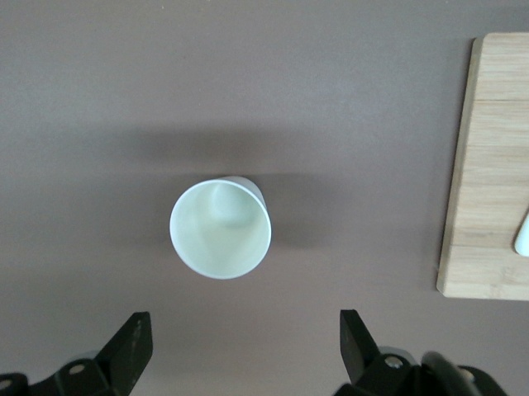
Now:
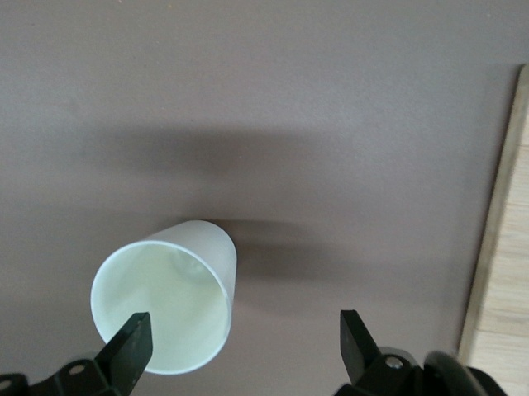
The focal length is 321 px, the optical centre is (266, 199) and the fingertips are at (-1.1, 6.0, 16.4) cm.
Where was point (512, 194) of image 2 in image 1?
[470, 137]
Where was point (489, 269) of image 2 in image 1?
[457, 197]
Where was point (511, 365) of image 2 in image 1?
[477, 270]
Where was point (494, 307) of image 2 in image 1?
[463, 226]
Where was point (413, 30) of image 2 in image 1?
[390, 17]
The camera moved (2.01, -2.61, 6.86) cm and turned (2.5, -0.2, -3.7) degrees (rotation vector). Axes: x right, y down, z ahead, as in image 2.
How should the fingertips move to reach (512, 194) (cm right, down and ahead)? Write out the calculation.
In image 1: (470, 137)
Lens distortion: small
Corrected for the turn = (470, 137) rotated by (-2.5, 0.2, 3.7) degrees = (473, 165)
Parallax in x = 473 - 512 = -39 px
Pixels from centre = 473 - 266 = 207 px
Depth = (focal length * move right - pixels from centre * move ahead) / parallax = (321 * 2.01 - 207 * 6.86) / (-39) = (645.21 - 1420.02) / (-39) = -774.81 / (-39) = 19.9 cm
Right of the camera = (x - centre x) * depth / focal length = (512 - 266) * 19.9 / 321 = 15.3 cm
Down from the camera = (y - centre y) * depth / focal length = (194 - 199) * 19.9 / 321 = -0.3 cm
Offset = (right, down, depth) - fingertips = (15.3, -0.3, 19.9) - (-1.1, 6.0, 16.4) = (16.4, -6.3, 3.5) cm
Would closing now pinch that exact spot? no
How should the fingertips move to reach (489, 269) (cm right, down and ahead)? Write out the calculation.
In image 1: (457, 197)
Lens distortion: small
Corrected for the turn = (457, 197) rotated by (-2.5, 0.2, 3.7) degrees = (458, 223)
Parallax in y = 223 - 269 = -46 px
Pixels from centre = 223 - 199 = 24 px
Depth = (focal length * move down - pixels from centre * move ahead) / parallax = (321 * (-2.61) - 24 * 6.86) / (-46) = (-837.81 - 164.64) / (-46) = -1002.45 / (-46) = 21.8 cm
Right of the camera ~ 15.4 cm
Down from the camera ~ 4.8 cm
Offset = (right, down, depth) - fingertips = (15.4, 4.8, 21.8) - (-1.1, 6.0, 16.4) = (16.5, -1.2, 5.4) cm
Would closing now pinch that exact spot? no
